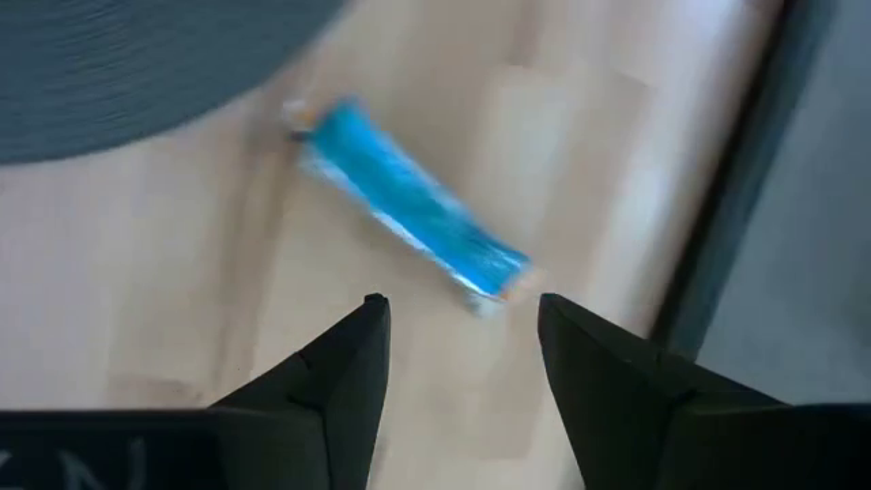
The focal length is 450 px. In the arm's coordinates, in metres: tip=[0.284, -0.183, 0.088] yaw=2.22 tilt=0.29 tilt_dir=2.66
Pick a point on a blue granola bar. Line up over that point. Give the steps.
Blue granola bar: pixel (407, 202)
Spot straight below the gripper: (410, 245)
Offset right in the picture: about 0.000 m
Offset up in the picture: about 0.018 m
Picture right, in the arm's axes = (cos(yaw), sin(yaw)) = (cos(2.22), sin(2.22)) = (-0.605, 0.797)
Picture up, in the arm's axes = (-sin(yaw), cos(yaw)) = (-0.797, -0.605)
Move = offset right * picture right + offset up * picture up = 0.000 * (-0.605, 0.797) + 0.018 * (-0.797, -0.605) = (-0.014, -0.011) m
New position = tip + move = (0.284, -0.183) + (-0.014, -0.011) = (0.270, -0.194) m
Distance to move = sqrt((-0.014)^2 + (-0.011)^2) = 0.018 m
Lined up to begin with (within 0.02 m)? 0.018 < 0.02, so yes
